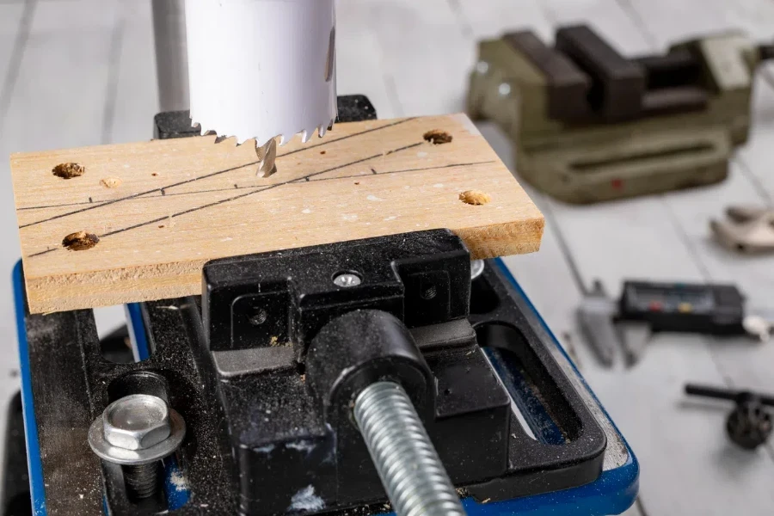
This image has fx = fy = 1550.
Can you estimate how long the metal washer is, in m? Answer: ~0.024 metres
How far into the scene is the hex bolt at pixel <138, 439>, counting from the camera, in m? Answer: ~0.400 metres
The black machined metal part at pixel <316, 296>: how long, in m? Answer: ~0.068 metres
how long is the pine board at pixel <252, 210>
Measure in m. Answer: ~0.137 metres
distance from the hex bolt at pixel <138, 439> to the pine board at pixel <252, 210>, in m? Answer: ~0.070 metres
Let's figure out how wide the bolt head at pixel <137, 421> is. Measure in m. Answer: ~0.018 metres
